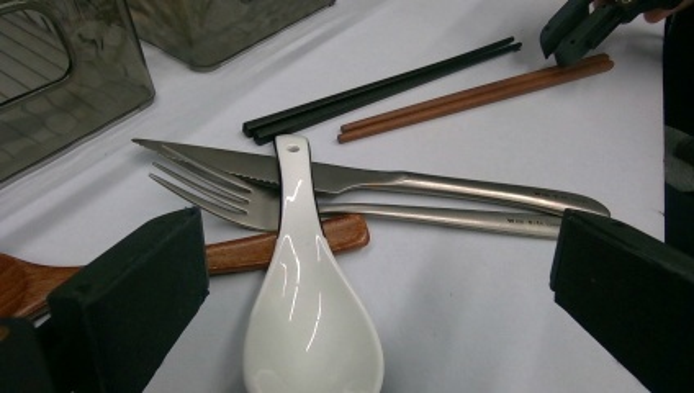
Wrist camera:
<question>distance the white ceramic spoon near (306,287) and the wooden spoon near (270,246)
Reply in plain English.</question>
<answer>Around 2.5 centimetres, point to point.</answer>
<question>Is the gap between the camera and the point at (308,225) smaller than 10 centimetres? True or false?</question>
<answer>false</answer>
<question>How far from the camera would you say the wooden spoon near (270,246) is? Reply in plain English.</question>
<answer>I'd say 14.1 centimetres.</answer>
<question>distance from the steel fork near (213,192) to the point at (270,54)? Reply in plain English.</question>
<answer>The distance is about 12.6 centimetres.</answer>
